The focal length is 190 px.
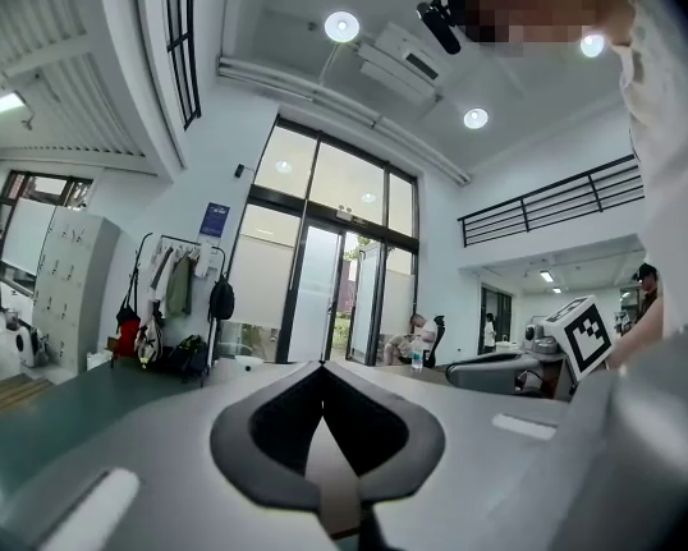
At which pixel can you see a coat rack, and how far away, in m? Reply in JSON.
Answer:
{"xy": [174, 311], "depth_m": 1.443}

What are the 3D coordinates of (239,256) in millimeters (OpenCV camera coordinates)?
(-1456, -266, 2466)

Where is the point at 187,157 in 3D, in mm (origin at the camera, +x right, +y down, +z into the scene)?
(-2011, -1548, 1792)

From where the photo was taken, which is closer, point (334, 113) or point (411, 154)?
point (334, 113)

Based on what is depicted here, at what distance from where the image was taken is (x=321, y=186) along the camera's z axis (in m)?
3.165

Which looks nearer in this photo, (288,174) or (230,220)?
(230,220)

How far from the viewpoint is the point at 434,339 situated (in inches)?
114.64

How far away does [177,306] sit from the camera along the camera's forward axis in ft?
4.803

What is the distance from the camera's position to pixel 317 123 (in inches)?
122.54

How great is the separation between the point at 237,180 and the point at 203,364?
7.731 feet

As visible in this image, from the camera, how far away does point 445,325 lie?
151.65 inches

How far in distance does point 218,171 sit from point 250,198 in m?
0.605

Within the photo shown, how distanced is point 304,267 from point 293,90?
3.196 m

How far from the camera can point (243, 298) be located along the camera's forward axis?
2.448 m

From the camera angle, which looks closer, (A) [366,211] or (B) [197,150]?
(B) [197,150]

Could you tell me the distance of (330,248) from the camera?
10.380ft

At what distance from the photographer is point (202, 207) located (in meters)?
1.989

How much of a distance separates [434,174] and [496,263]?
2.550 meters
